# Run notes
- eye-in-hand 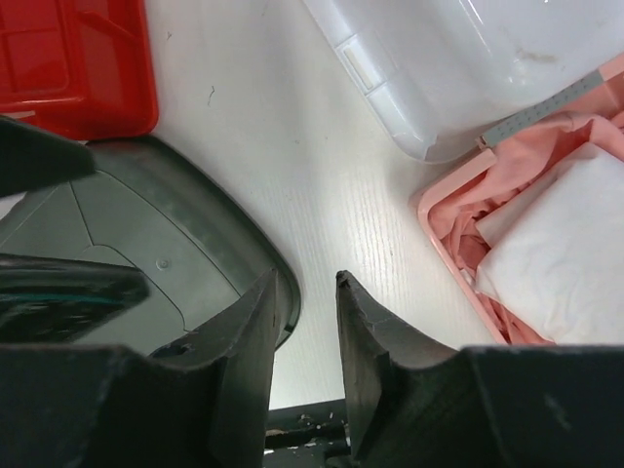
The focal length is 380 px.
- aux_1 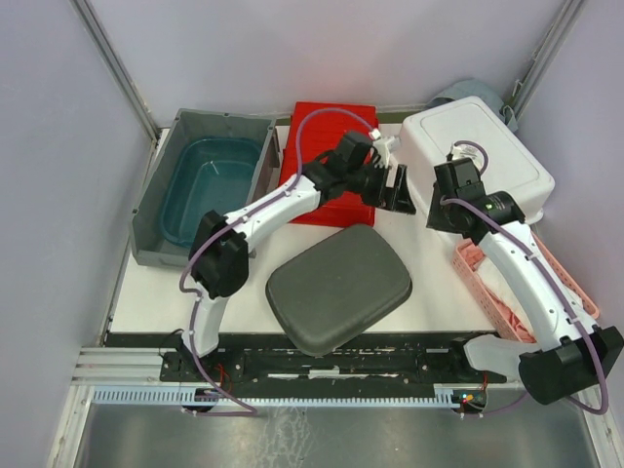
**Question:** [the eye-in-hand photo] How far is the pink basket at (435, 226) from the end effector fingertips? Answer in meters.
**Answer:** 0.152 meters.

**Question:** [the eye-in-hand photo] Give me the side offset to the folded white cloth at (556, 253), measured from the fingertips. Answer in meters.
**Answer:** Right 0.179 meters.

